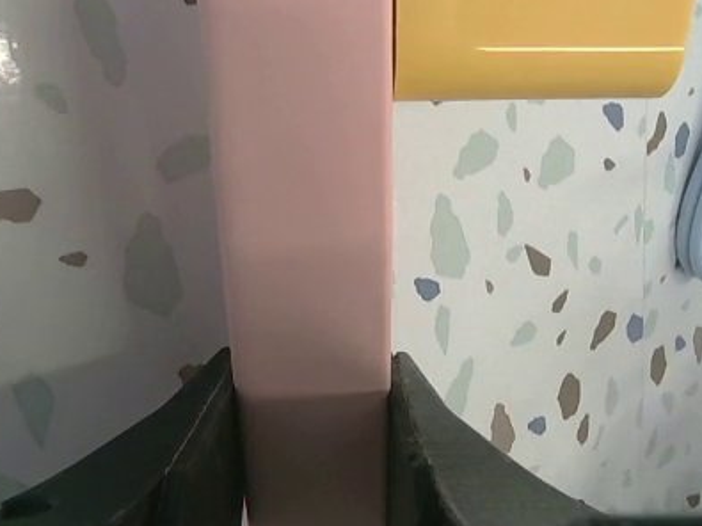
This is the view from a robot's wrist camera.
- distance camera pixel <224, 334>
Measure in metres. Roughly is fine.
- Pixel <224, 334> sits 0.16 metres from the camera.
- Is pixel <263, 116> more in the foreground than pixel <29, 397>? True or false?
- True.
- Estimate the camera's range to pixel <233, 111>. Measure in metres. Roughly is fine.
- The z-distance from the camera to pixel <233, 111> is 0.10 metres.
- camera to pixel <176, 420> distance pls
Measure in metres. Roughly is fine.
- The camera's distance to pixel <176, 420> comes out to 0.10 metres.
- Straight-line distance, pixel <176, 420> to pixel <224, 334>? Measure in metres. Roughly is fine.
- The real-world distance between pixel <176, 420> and pixel <224, 334> is approximately 0.06 metres.
